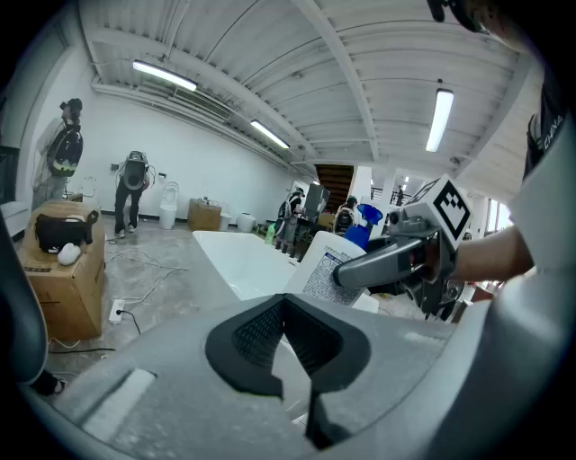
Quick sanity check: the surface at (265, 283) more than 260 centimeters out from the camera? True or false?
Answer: False.
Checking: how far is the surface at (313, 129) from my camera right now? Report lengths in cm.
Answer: About 271.5 centimeters.
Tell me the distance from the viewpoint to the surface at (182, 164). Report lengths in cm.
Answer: Around 267.2 centimeters.
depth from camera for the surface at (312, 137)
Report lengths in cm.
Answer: The camera is 305.7 centimeters from the surface at (312, 137).
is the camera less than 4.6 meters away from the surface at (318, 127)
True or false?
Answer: True.
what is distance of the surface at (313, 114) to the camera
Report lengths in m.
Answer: That's 2.206 meters.
